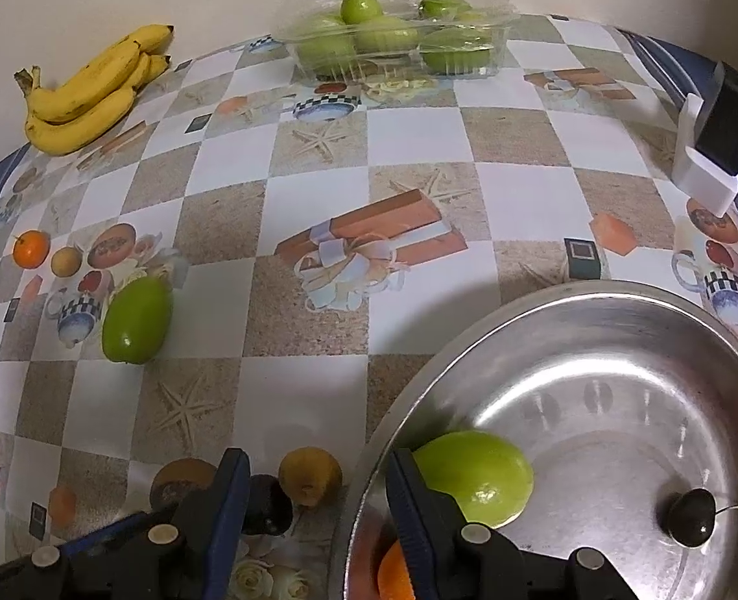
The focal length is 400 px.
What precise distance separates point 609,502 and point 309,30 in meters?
0.367

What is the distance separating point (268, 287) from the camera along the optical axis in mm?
214

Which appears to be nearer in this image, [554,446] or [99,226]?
[554,446]

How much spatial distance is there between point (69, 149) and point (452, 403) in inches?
18.81

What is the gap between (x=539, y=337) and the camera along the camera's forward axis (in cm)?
16.0

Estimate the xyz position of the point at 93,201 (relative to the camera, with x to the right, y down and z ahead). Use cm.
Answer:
(-24.3, -10.0, 29.0)

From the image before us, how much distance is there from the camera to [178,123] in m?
0.314

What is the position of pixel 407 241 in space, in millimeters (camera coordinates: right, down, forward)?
(21, -32, 214)

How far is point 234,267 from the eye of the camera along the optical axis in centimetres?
22.5

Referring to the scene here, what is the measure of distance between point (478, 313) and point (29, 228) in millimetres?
432

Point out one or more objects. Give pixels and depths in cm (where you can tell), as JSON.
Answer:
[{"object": "dark cherry-like fruit", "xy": [691, 518]}, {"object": "green mango", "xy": [478, 485], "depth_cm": 12.6}, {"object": "bowl", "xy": [640, 314], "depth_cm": 15.2}, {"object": "white stand", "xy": [706, 180]}, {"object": "dark plum", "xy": [266, 511], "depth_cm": 14.3}, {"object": "orange", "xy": [396, 587], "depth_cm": 11.4}]

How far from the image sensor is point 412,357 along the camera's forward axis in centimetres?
18.5

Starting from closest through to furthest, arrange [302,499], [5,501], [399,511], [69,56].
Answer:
[399,511]
[302,499]
[5,501]
[69,56]

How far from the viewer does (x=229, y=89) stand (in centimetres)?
32.6

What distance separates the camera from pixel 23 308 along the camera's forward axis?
0.254 meters

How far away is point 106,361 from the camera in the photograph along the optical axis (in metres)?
0.212

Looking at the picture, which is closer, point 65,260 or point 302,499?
point 302,499

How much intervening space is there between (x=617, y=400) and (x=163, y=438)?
0.768 ft
